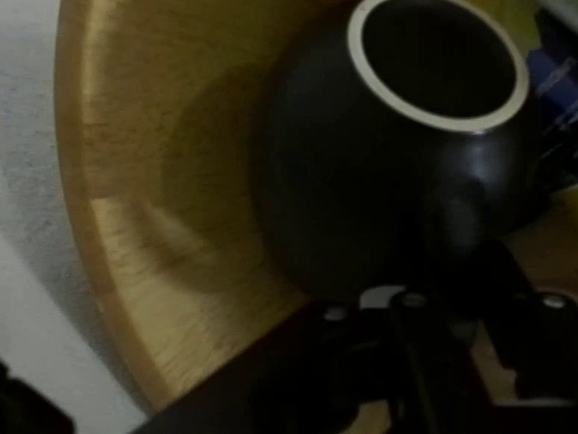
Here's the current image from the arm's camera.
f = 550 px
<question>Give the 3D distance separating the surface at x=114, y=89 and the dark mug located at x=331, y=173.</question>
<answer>~106 mm</answer>
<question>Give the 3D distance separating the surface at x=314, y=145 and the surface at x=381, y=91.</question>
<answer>~25 mm</answer>
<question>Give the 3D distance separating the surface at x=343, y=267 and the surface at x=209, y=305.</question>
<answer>~87 mm</answer>
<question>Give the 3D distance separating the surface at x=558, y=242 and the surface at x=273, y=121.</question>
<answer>~146 mm</answer>
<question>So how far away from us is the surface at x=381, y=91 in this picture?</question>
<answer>~150 mm</answer>
